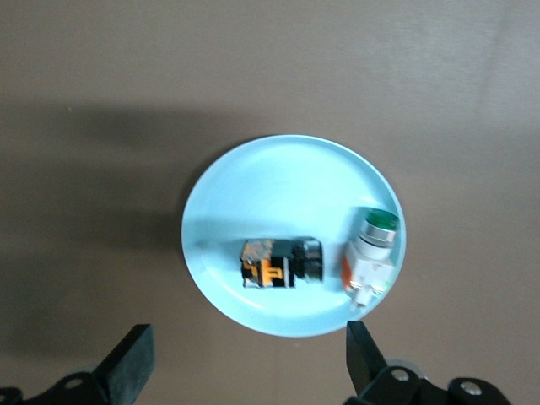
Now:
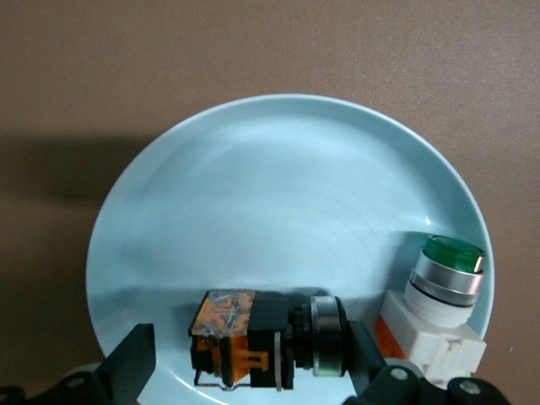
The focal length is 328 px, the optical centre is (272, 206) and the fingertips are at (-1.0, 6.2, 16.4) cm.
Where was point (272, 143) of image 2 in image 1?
[284, 157]
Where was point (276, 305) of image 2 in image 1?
[285, 245]
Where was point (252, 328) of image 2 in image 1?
[273, 256]
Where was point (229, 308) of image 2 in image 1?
[259, 247]
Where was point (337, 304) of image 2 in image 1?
[320, 245]
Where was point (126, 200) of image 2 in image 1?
[201, 189]
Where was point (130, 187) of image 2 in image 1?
[204, 182]
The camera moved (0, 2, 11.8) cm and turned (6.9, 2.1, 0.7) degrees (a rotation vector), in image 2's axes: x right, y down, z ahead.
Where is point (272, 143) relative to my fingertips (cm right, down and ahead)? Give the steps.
Same point in image 1: (284, 157)
Lens distortion: small
Corrected for the turn = (284, 157) rotated by (-6.9, -2.1, -0.7) degrees = (272, 197)
Disparity in y = 197 − 143 = 54 px
Pixels from centre = 197 − 206 = -9 px
Depth = (focal length × move down − pixels from centre × move ahead) / disparity = (328 × 2 − (-9) × 11.8) / 54 = (656 − (-106.2)) / 54 = 762.2 / 54 = 14.1 cm
Right of the camera = (x − centre x) × depth / focal length = (272 − 272) × 14.1 / 328 = 0.0 cm
Down from the camera = (y − centre y) × depth / focal length = (143 − 206) × 14.1 / 328 = -2.7 cm
Offset = (right, down, depth) − fingertips = (0.0, -2.7, 14.1) − (-1.0, 6.2, 16.4) = (1.0, -8.9, -2.3) cm
Between the fingers? no
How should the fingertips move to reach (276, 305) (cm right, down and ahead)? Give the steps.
Same point in image 1: (285, 245)
Lens distortion: small
Corrected for the turn = (285, 245) rotated by (-6.9, -2.1, -0.7) degrees = (274, 286)
Disparity in y = 286 − 305 = -19 px
Pixels from centre = 286 − 206 = 80 px
Depth = (focal length × move down − pixels from centre × move ahead) / disparity = (328 × 2 − 80 × 11.8) / (-19) = (656 − 944) / (-19) = -288 / (-19) = 15.2 cm
Right of the camera = (x − centre x) × depth / focal length = (276 − 272) × 15.2 / 328 = 0.2 cm
Down from the camera = (y − centre y) × depth / focal length = (305 − 206) × 15.2 / 328 = 4.6 cm
Offset = (right, down, depth) − fingertips = (0.2, 4.6, 15.2) − (-1.0, 6.2, 16.4) = (1.2, -1.6, -1.2) cm
Between the fingers? maybe
